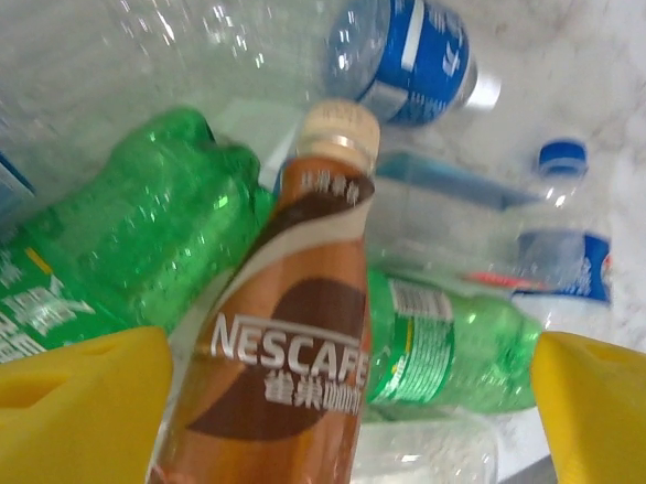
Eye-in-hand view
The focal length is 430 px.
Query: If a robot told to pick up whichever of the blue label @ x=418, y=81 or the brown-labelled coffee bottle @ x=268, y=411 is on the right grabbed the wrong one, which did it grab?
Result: the brown-labelled coffee bottle
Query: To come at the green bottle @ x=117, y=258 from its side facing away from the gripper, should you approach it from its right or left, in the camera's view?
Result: left
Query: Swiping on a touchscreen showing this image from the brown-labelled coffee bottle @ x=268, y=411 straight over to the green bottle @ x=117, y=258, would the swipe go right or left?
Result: left
